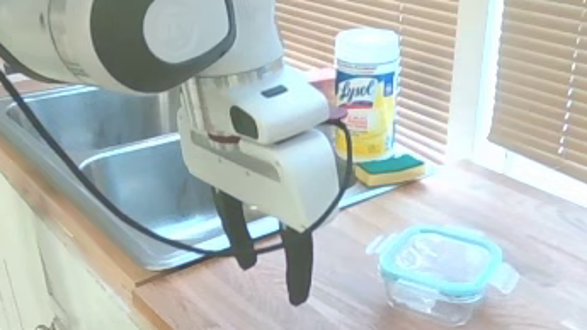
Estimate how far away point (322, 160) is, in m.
0.523
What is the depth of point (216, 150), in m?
0.604
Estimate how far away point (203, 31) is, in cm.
45.2
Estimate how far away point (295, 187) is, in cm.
51.5
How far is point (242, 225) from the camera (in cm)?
66.4
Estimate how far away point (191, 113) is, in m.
0.549
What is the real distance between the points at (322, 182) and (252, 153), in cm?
7.2
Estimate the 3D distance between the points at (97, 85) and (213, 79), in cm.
8.7
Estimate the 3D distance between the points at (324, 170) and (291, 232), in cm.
7.2
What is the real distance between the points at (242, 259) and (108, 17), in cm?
31.0
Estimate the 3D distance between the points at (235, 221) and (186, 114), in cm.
11.2
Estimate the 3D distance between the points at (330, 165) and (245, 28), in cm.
12.1
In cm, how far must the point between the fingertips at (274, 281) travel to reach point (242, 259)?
4.3
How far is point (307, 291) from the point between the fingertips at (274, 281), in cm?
4.9
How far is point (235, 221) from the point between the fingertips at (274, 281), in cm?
6.9
